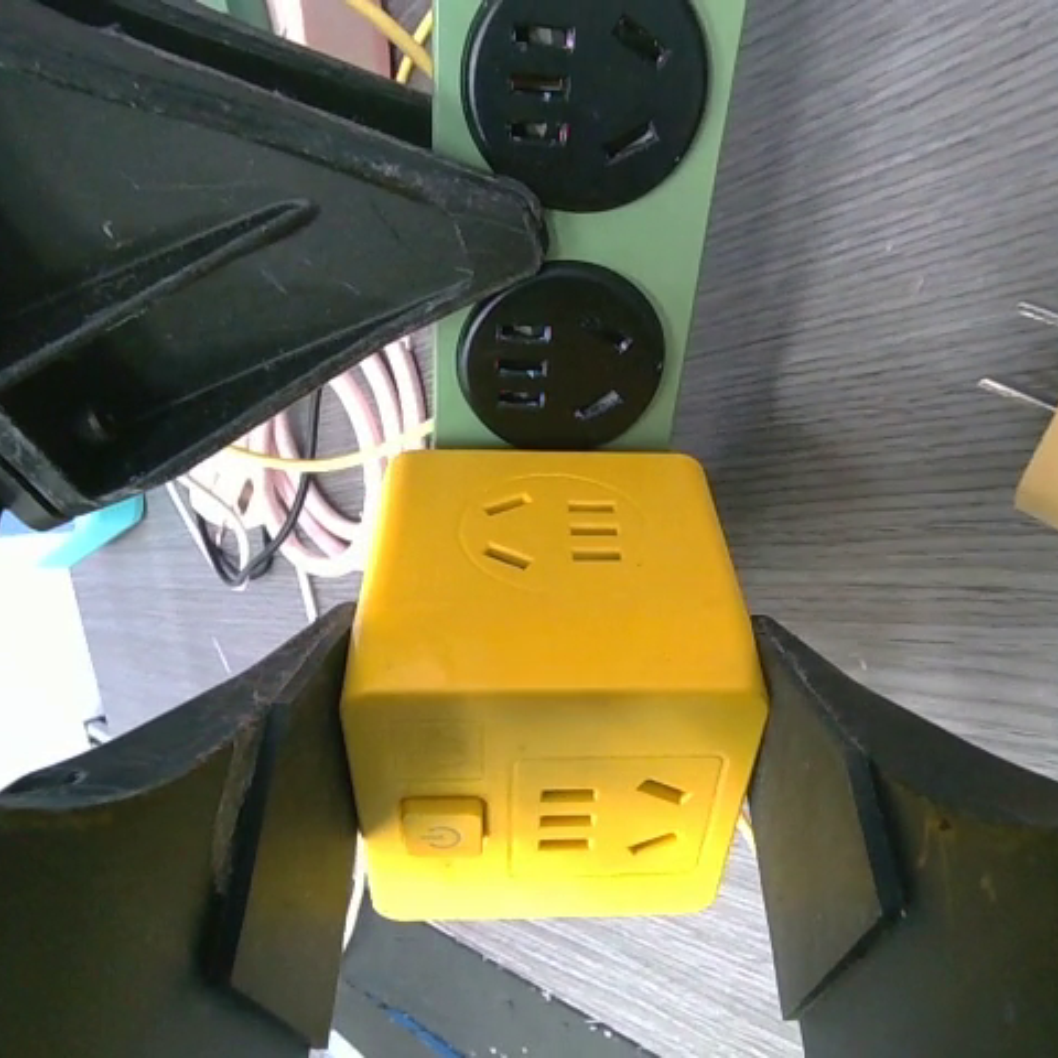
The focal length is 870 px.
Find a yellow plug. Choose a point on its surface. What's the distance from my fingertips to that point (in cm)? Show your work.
Where the fingertips would meet: pixel (562, 632), depth: about 14.9 cm
Yellow plug: pixel (554, 704), depth: about 11.2 cm
Forward = object depth - fingertip depth = 11.2 - 14.9 = -3.7 cm
Right of the fingertips: about 0.0 cm
Down from the fingertips: about 0.5 cm
Distance = sqrt(forward^2 + right^2 + down^2) = sqrt((-3.7)^2 + 0.0^2 + 0.5^2) = 3.7 cm
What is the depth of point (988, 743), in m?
0.165
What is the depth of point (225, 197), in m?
0.117
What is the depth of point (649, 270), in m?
0.144
